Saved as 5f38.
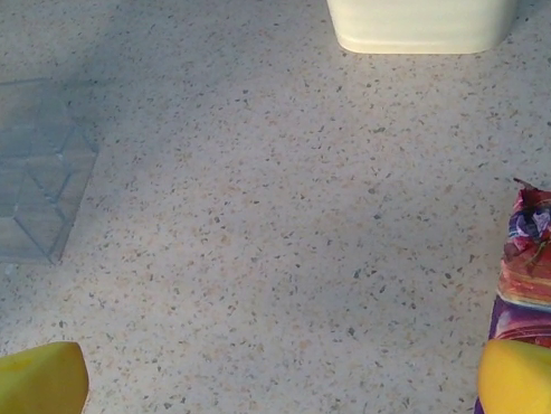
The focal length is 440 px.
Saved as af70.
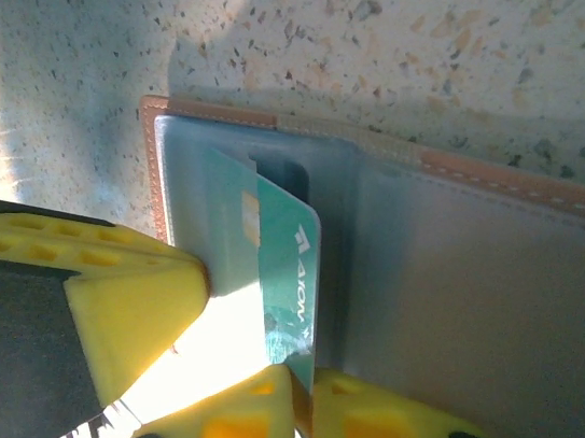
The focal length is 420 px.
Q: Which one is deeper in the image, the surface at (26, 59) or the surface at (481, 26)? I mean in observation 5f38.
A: The surface at (26, 59) lies farther out.
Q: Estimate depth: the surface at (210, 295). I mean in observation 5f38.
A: 10.5 inches or so.
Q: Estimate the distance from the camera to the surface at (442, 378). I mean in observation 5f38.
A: 8.4 inches, roughly.
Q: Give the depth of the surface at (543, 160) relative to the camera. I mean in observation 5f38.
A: 9.6 inches from the camera.
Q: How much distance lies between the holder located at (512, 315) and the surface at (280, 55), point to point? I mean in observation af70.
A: Close to 2.9 inches.
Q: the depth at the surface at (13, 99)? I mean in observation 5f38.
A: The camera is 16.3 inches from the surface at (13, 99).
